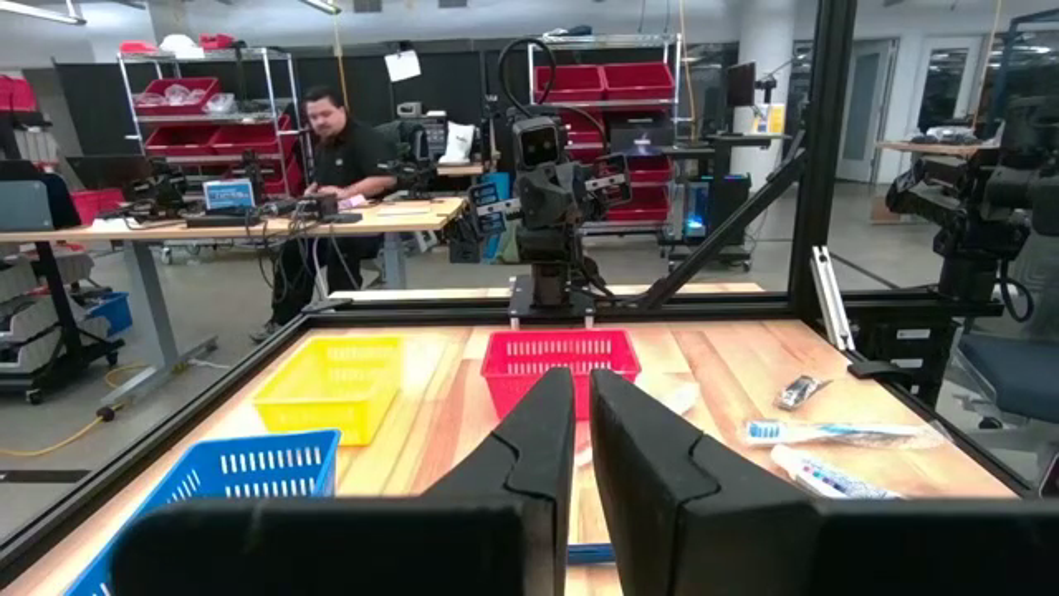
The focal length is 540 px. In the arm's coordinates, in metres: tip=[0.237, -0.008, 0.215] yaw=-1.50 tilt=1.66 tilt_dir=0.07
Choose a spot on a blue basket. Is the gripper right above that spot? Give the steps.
Blue basket: pixel (273, 464)
Where the gripper would land: below the image
Offset right in the image ≈ -0.202 m
Offset up in the image ≈ 0.243 m
Image right, in the arm's axes = (cos(yaw), sin(yaw)) = (cos(-1.50), sin(-1.50)) = (0.071, -0.997)
Image up, in the arm's axes = (-sin(yaw), cos(yaw)) = (0.997, 0.071)
Move = offset right · image right + offset up · image up = -0.202 · (0.071, -0.997) + 0.243 · (0.997, 0.071) = (0.228, 0.219) m
Target = tip + move = (0.237, -0.008) + (0.228, 0.219) = (0.465, 0.211) m
Distance to move = √(0.228² + 0.219²) = 0.316 m
Lined up (within 0.02 m)? 0.316 ≥ 0.02, so no
